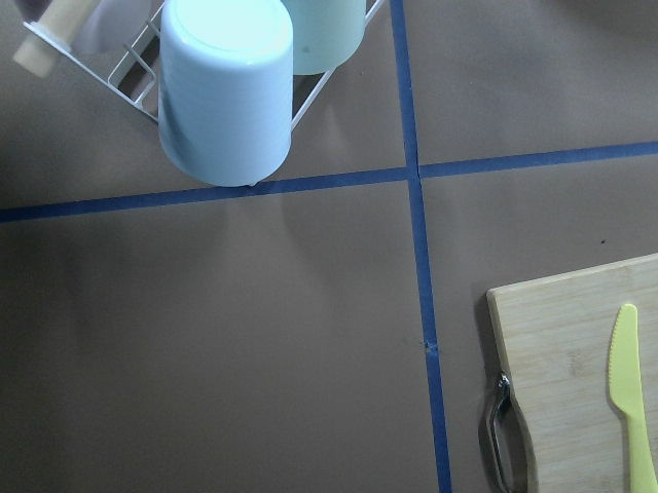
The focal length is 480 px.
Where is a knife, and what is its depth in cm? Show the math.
Position in the image: (624, 382)
Endpoints: (613, 401), (642, 398)
Size in pixels = √((642 - 613)² + (401 - 398)²) = 29 px
True size ≈ 2.1 cm
Depth = focal length · true size / size in pixels = 480 · 2.1 / 29 = 34.8 cm
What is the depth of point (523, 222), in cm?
36.1
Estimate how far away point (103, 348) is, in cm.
36.2
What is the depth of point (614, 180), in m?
0.360
